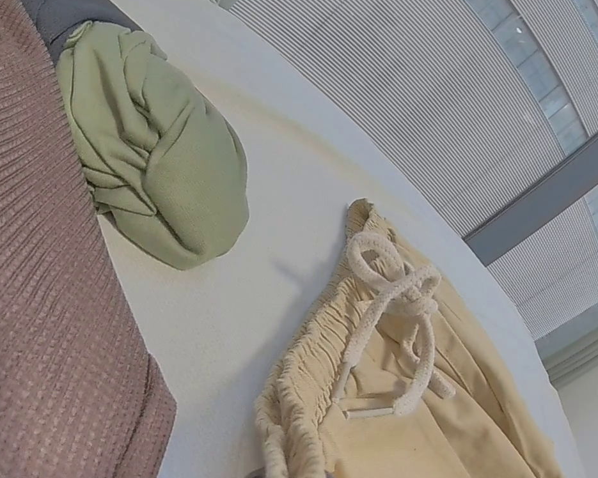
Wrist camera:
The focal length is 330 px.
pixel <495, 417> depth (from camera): 17.5 cm
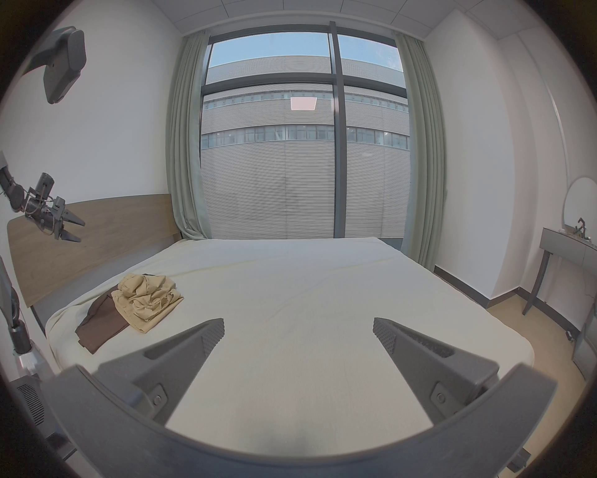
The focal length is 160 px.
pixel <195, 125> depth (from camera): 115.0 cm
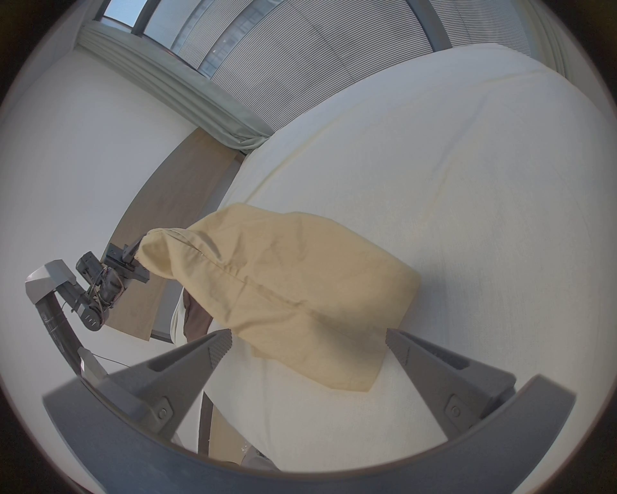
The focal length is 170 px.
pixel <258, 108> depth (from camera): 100.3 cm
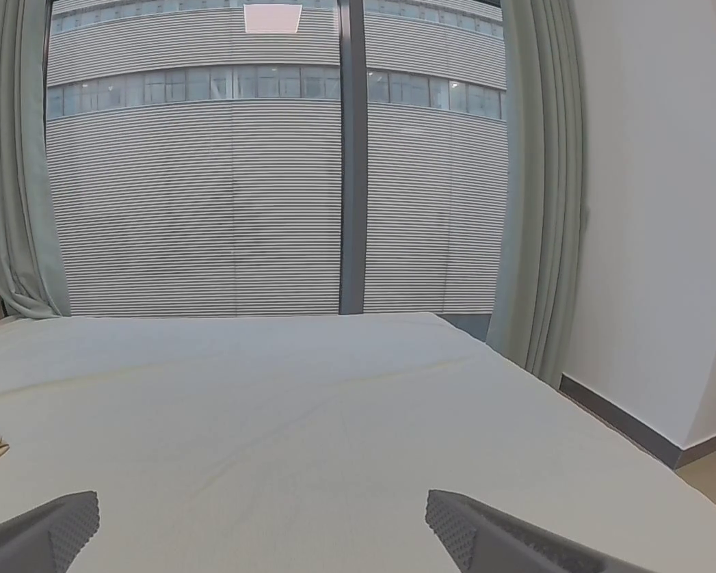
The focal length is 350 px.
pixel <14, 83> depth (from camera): 89.3 cm
